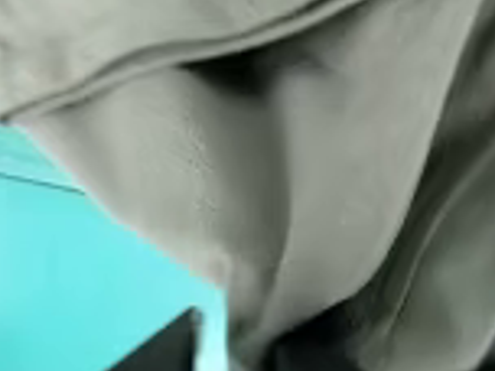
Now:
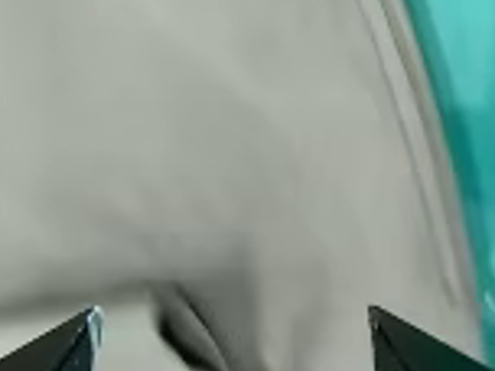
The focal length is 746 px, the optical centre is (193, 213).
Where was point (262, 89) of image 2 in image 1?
out of view
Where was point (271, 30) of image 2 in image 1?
out of view
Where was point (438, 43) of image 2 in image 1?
out of view
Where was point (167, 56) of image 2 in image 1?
out of view
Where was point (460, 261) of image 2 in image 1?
out of view
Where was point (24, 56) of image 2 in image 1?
out of view
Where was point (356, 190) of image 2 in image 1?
out of view
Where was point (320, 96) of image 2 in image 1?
out of view
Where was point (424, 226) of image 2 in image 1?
out of view
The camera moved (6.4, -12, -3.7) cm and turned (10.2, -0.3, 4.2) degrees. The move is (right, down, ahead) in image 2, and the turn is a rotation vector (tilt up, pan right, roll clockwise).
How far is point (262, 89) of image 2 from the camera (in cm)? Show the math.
Same point in image 1: out of view, so can't triangulate
Estimated depth ≈ 25.1 cm
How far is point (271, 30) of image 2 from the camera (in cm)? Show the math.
Same point in image 1: out of view, so can't triangulate
Estimated depth ≈ 24.4 cm
